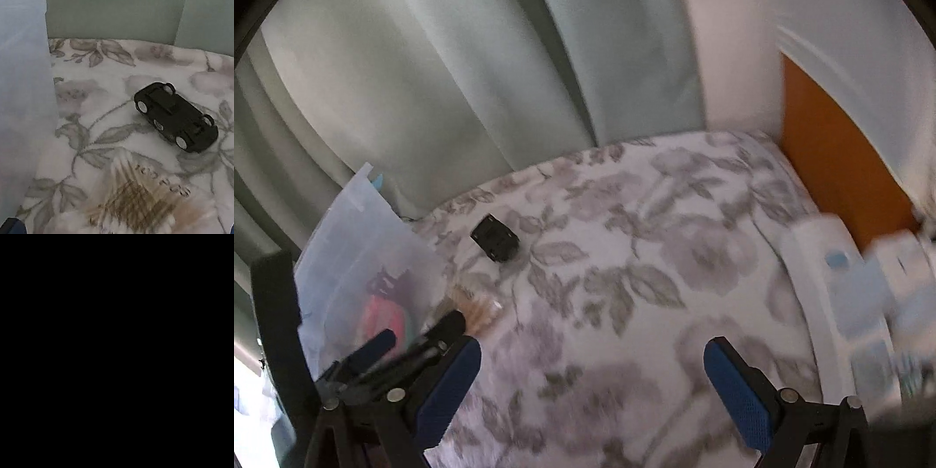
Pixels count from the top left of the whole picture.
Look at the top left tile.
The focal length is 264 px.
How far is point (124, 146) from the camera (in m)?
0.212
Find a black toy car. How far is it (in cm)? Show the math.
Location: (175, 116)
Opposite edges: (160, 135), (188, 101)
Span in the image = sqrt((188 - 160)**2 + (135 - 101)**2) = 44 px
Physical span ~ 3.7 cm
Distance from the camera = focal length * physical span / span in the image = 264 * 3.7 / 44 = 22.2 cm
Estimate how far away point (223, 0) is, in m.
0.204
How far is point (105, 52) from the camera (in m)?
0.298
